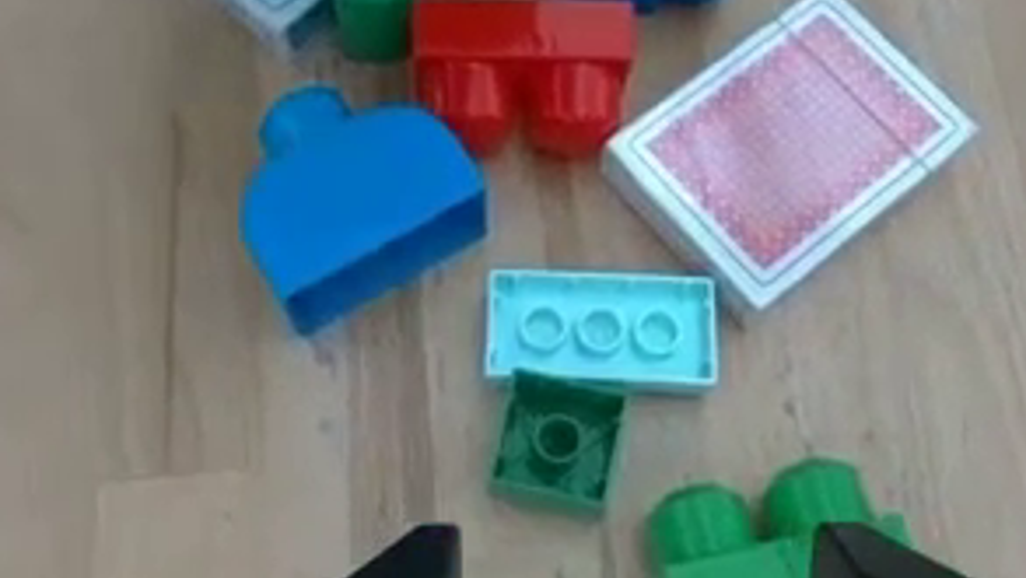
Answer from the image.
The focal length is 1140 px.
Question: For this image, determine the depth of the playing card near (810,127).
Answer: 0.330 meters

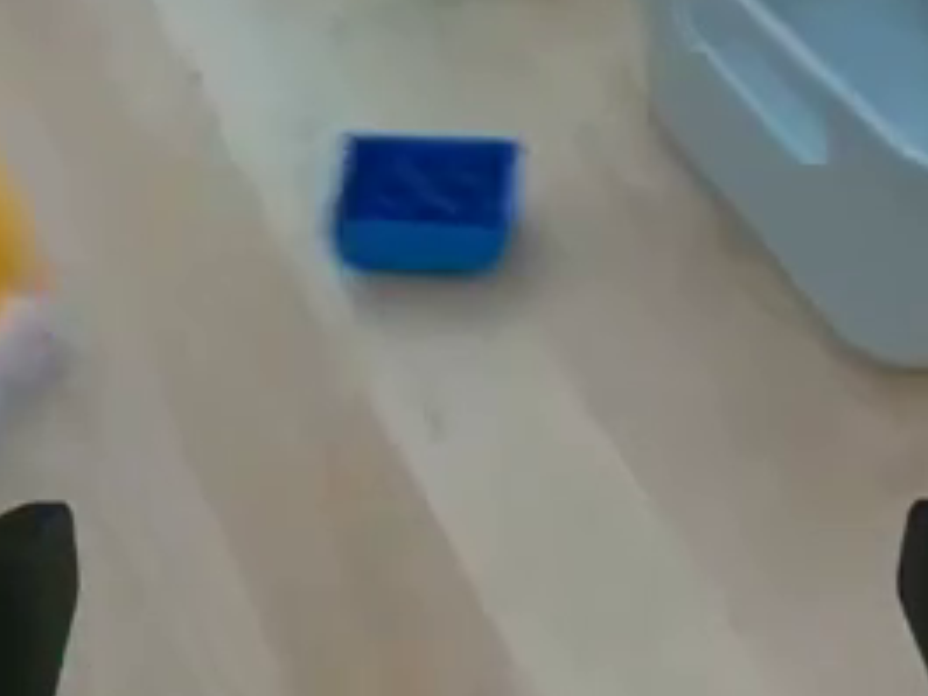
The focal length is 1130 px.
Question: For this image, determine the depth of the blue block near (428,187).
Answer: 0.300 meters

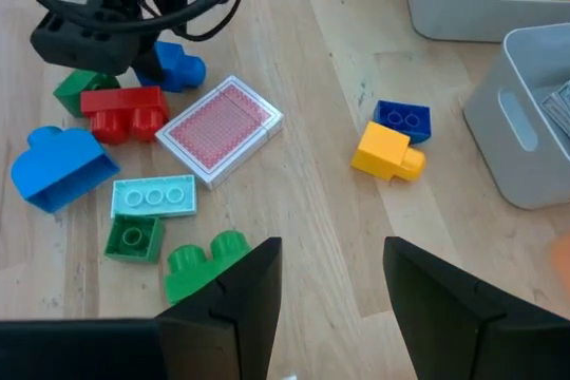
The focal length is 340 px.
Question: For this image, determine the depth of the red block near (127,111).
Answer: 0.284 meters

